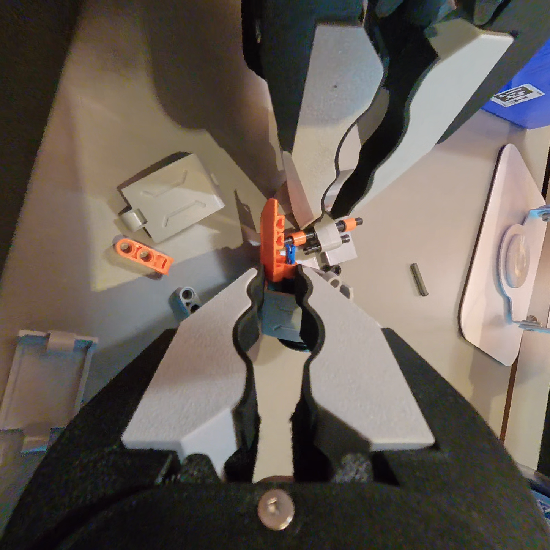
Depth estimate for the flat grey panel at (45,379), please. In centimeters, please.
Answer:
About 11.6 cm.
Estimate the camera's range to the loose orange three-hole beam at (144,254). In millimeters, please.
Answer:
Roughly 137 mm from the viewpoint.
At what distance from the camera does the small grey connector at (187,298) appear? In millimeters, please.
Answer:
Estimated at 145 mm.
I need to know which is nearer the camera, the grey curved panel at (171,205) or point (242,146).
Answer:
The grey curved panel at (171,205).
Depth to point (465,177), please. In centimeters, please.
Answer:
That's 29.7 cm.
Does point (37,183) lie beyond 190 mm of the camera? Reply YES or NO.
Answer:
NO
